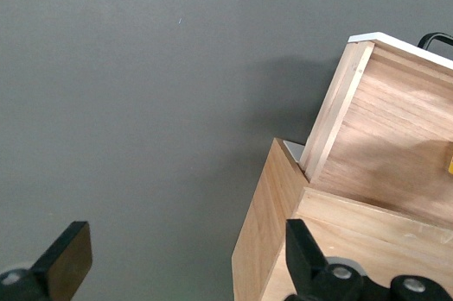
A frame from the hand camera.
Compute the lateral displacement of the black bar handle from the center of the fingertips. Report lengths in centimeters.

29.5 centimeters right

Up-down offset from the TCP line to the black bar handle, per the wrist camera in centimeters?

13.9 centimeters up

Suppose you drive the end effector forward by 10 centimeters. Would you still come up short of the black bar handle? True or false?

true

